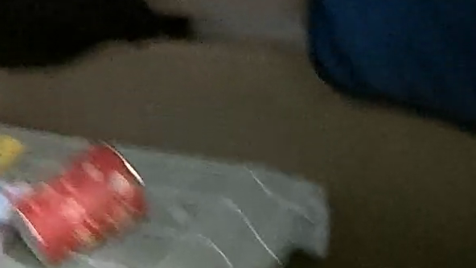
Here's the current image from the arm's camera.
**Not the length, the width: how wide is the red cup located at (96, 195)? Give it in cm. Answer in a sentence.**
From the image, the width of the red cup located at (96, 195) is estimated at 5.5 centimetres.

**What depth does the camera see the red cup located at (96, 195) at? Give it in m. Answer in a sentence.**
From the viewpoint of this photo, the red cup located at (96, 195) is 0.335 metres away.

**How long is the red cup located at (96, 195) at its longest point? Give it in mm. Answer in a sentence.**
In the real world, the longest dimension of the red cup located at (96, 195) is about 90 millimetres.

